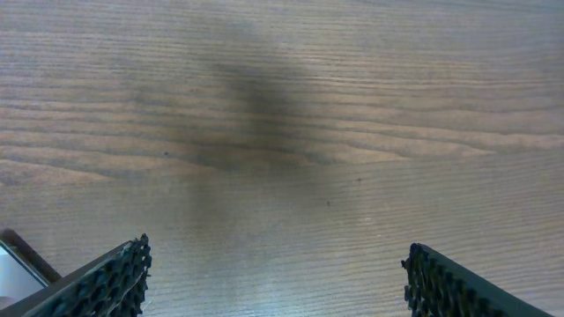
**Question:** With depth held fixed, what translation aligns the gripper with the phone at (22, 281)?
**Answer:** You'd go 176 millimeters left and 87 millimeters down.

**Question:** If we only count the gripper's forward direction, how far is the phone at (22, 281) from the fingertips?
**Answer:** 65 millimeters or so.

